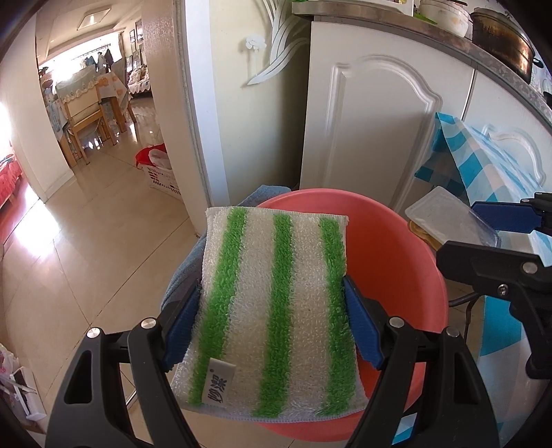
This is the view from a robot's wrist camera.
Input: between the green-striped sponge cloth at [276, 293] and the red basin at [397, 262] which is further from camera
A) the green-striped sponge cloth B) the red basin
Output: B
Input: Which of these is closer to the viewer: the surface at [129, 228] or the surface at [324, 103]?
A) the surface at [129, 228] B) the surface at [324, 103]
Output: B
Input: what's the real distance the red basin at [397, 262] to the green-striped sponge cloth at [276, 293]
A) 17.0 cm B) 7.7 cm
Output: A
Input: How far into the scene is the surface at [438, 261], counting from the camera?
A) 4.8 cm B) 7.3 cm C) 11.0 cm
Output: B
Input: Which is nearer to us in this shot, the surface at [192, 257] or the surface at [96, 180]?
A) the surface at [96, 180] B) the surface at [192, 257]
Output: B
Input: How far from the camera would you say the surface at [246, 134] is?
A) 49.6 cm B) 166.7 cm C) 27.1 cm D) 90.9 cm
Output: A
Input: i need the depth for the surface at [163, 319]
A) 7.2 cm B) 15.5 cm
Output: A
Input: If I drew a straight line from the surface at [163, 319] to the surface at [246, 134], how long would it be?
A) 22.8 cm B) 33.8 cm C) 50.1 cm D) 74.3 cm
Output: C
